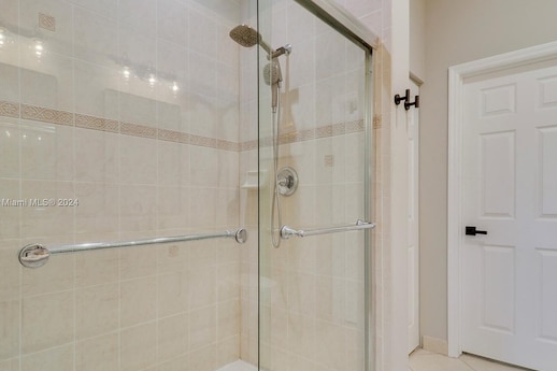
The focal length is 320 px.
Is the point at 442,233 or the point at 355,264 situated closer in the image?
the point at 355,264

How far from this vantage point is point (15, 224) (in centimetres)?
119

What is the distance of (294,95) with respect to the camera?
1381mm

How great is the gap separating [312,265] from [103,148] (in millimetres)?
1035

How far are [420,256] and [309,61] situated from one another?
1.62m

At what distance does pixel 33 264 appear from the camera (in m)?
1.16

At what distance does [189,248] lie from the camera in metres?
1.71

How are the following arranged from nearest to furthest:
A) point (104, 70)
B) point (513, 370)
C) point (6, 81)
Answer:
1. point (6, 81)
2. point (104, 70)
3. point (513, 370)

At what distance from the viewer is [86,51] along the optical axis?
140 cm

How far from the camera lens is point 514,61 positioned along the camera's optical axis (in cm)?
203

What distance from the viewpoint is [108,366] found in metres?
1.41

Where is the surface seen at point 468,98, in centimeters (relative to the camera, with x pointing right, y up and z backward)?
(130, 59, -222)

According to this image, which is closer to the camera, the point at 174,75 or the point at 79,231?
the point at 79,231

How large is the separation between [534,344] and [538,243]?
24.6 inches

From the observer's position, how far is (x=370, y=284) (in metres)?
1.46

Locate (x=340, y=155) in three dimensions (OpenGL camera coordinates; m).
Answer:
(0.28, 0.13, -1.46)

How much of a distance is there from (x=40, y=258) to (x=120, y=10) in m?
1.11

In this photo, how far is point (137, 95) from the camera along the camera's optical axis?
155 cm

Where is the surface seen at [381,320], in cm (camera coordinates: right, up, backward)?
(46, -61, -141)

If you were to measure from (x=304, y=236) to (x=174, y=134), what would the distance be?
861 mm

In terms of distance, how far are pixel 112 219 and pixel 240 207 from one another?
60 centimetres

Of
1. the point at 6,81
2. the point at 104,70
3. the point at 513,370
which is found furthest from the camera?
the point at 513,370
